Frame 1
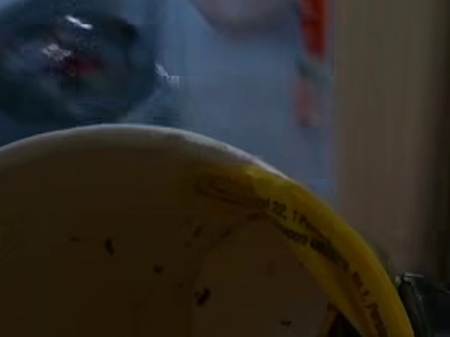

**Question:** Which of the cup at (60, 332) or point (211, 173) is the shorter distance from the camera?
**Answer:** point (211, 173)

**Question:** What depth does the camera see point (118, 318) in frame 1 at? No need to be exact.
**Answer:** 131 mm

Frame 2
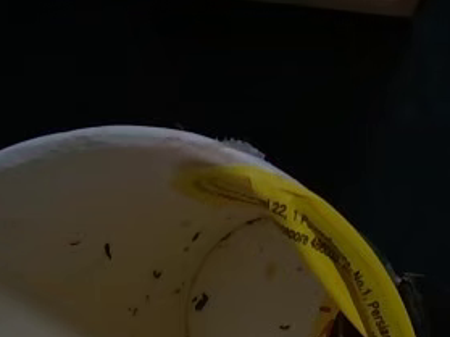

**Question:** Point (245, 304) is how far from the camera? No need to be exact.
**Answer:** 156 mm

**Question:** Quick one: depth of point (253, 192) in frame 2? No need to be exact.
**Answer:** 79 mm

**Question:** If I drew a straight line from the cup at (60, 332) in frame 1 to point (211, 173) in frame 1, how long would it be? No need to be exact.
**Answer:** 56 mm

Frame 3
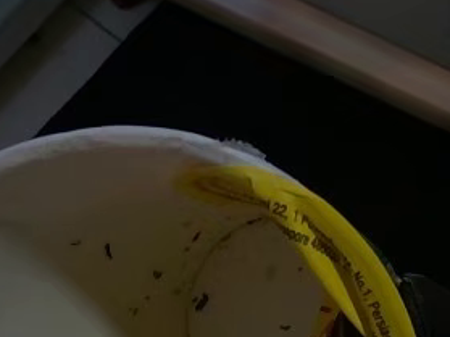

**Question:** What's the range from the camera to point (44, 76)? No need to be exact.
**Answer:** 736 mm

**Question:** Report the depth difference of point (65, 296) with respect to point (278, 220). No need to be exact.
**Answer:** 53 mm

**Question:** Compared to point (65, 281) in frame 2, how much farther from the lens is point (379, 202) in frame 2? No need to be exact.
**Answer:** 553 mm

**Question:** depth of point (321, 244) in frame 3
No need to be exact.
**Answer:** 72 mm

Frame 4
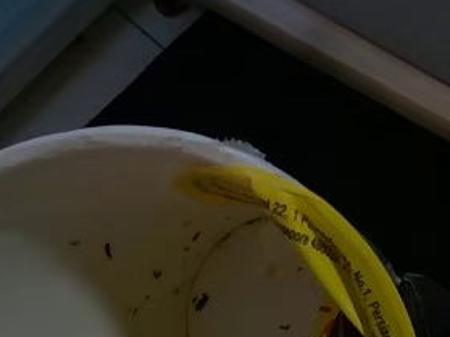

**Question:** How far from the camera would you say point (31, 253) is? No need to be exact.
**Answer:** 109 mm

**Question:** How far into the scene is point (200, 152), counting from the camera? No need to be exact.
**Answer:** 74 mm

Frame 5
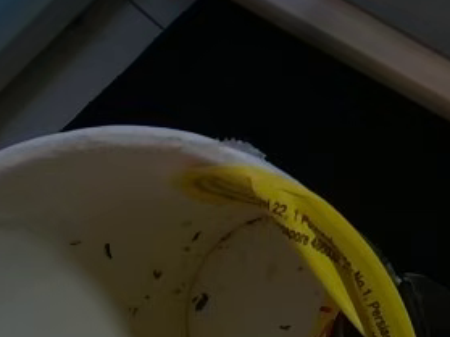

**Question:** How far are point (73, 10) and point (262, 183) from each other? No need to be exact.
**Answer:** 676 mm

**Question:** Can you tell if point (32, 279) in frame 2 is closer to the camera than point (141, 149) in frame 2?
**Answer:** no

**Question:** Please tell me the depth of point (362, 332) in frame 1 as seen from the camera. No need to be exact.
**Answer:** 73 mm

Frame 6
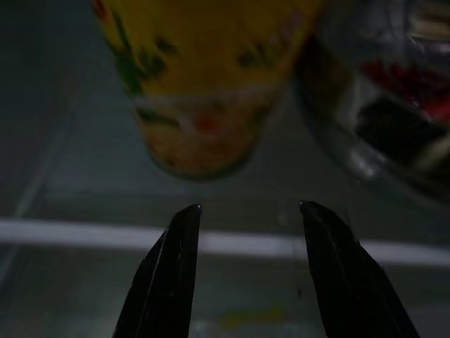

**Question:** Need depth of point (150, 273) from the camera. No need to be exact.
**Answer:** 73 mm

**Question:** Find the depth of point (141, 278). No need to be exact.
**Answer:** 72 mm

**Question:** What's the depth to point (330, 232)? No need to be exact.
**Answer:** 84 mm

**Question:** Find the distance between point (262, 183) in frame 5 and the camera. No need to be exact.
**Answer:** 72 mm

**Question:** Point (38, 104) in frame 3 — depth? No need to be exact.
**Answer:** 728 mm

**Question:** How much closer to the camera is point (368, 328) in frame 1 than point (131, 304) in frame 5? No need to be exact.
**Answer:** 72 mm

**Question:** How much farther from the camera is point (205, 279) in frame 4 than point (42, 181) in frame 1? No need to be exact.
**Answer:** 56 mm

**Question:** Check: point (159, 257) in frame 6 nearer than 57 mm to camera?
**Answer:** no

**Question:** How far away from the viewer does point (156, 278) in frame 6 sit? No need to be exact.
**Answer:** 71 mm

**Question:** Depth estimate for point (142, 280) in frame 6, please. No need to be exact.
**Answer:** 72 mm

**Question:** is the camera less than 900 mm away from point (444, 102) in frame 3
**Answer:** yes

